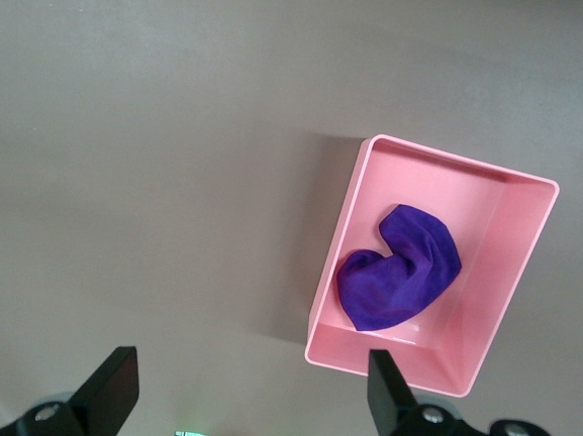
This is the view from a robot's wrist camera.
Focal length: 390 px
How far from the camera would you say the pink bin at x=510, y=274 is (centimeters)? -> 52.1
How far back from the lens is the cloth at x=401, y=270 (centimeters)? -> 55.5
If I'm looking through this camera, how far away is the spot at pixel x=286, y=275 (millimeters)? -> 615
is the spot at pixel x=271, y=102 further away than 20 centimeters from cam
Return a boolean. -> True
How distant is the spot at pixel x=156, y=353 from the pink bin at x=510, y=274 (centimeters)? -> 55.6
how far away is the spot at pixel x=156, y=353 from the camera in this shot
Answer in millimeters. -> 651
